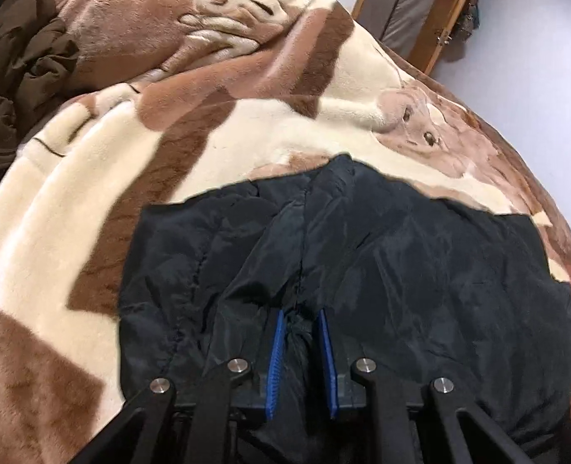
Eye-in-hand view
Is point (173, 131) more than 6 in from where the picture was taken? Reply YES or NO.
YES
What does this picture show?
It shows a gripper with blue-lined fingers over a crumpled black piece of fabric on a soft brown and cream blanket.
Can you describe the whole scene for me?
A piece of shiny black fabric, apparently a garment, lies crumpled on a fluffy blanket patterned in cream, tan and brown. A dark two-fingered gripper with blue strips on its inner sides reaches in from the bottom edge. Behind the blanket there is a pale wall and a strip of brown wood, and more dark fabric sits at the left edge.
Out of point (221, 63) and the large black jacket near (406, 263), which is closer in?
large black jacket near (406, 263)
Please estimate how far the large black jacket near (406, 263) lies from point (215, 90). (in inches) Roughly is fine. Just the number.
15
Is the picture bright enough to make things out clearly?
Yes, it's well lit
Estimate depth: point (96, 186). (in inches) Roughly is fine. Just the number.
8
